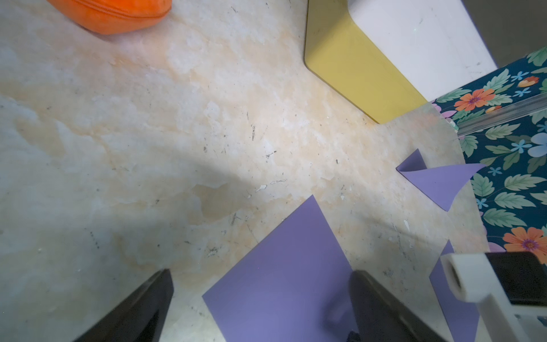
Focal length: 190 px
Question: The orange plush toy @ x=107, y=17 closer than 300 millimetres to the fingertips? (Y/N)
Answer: Y.

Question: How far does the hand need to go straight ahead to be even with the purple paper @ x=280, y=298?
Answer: 1.6 inches.

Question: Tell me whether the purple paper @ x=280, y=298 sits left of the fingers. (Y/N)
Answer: N.

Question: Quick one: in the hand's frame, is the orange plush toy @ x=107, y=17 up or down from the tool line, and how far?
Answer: Up 4.6 inches.

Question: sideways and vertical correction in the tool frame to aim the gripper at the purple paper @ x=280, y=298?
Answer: Right 0.5 inches, then down 3.2 inches.

